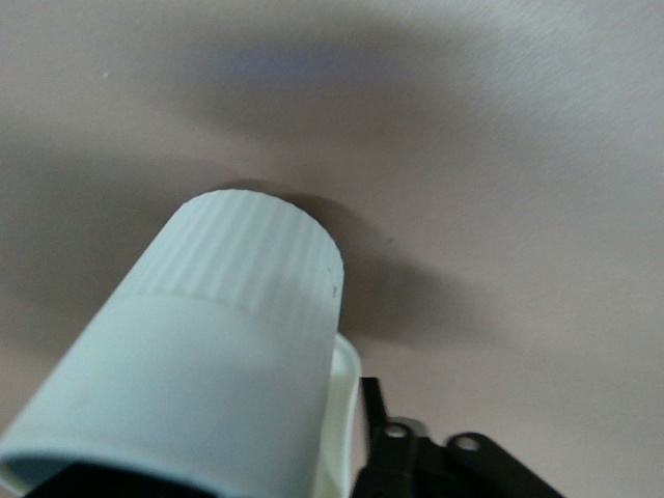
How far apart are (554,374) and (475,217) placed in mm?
87

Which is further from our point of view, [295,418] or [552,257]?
[552,257]

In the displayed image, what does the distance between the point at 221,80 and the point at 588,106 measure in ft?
0.425

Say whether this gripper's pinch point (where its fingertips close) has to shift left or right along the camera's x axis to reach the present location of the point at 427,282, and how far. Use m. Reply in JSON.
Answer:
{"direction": "right", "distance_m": 0.051}

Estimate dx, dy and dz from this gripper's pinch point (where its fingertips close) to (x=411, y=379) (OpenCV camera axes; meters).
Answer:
(0.049, 0.003, 0.033)

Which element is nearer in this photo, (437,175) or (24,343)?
(437,175)

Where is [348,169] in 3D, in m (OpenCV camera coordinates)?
(0.005, -0.032, 0.157)

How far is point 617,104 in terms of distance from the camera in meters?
0.132

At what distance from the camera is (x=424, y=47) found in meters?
0.134

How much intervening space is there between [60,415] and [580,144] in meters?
0.172

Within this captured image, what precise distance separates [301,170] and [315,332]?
2.69 inches

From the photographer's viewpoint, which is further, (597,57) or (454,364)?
(454,364)

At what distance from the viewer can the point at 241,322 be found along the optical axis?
0.105m

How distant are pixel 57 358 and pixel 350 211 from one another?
0.663ft

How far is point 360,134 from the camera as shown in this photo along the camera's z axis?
0.150 metres

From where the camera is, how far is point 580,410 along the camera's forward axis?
0.618 feet

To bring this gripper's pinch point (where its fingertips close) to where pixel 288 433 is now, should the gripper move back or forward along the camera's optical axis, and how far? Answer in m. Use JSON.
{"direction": "back", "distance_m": 0.067}

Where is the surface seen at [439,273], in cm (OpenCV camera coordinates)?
(4.4, 1.0, 17.0)

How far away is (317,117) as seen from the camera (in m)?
0.150

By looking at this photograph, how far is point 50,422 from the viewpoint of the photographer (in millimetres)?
88

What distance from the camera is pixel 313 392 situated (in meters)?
0.110

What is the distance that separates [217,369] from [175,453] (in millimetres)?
19

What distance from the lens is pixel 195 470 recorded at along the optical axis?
0.083m

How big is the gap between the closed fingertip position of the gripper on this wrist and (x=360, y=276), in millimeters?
55

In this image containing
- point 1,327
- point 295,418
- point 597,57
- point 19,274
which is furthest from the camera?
point 1,327

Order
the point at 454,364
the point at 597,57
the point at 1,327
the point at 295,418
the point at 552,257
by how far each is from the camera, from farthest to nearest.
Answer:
1. the point at 1,327
2. the point at 454,364
3. the point at 552,257
4. the point at 597,57
5. the point at 295,418

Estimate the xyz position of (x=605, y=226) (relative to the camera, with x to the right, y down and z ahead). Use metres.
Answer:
(0.102, -0.009, 0.150)
